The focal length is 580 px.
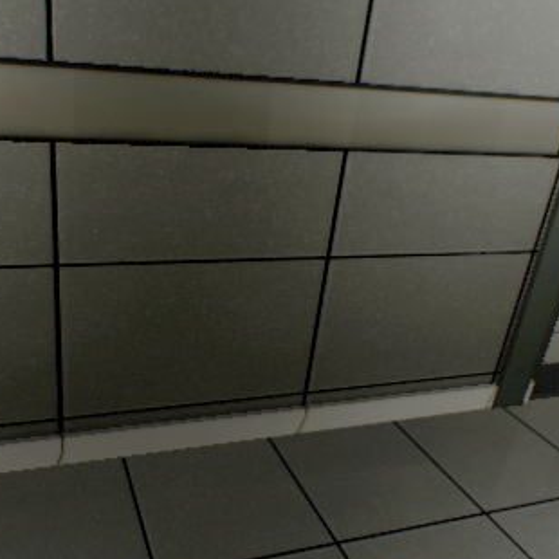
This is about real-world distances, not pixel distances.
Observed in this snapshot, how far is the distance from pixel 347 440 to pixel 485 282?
2.42ft

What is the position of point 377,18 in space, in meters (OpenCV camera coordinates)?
(0.25, -0.69, 1.60)

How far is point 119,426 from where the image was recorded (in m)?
1.74

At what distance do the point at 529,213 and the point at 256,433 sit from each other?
1.19m

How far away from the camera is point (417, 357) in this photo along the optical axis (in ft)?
7.03

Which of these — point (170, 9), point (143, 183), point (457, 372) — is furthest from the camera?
point (457, 372)

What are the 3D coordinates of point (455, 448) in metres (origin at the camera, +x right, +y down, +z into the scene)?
(0.60, 0.59, 2.09)

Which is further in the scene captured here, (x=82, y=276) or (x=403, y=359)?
(x=403, y=359)

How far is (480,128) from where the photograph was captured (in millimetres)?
1820

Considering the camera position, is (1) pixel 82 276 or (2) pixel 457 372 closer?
(1) pixel 82 276

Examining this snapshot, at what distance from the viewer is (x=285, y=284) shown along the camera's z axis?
179 cm

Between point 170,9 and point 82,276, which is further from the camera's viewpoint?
point 82,276

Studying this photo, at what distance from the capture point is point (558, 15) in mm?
1836

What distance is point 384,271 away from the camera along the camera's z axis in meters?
1.93

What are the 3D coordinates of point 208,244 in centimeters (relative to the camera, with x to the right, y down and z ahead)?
(-21, -10, 164)

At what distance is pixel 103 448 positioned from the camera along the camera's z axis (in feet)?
5.64

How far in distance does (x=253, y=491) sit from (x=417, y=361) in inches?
31.2

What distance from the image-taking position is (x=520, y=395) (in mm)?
2412

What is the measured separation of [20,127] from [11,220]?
0.80 ft

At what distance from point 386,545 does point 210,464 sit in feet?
1.84

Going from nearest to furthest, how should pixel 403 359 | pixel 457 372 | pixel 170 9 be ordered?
1. pixel 170 9
2. pixel 403 359
3. pixel 457 372

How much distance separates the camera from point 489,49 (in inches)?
70.2

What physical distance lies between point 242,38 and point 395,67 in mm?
461
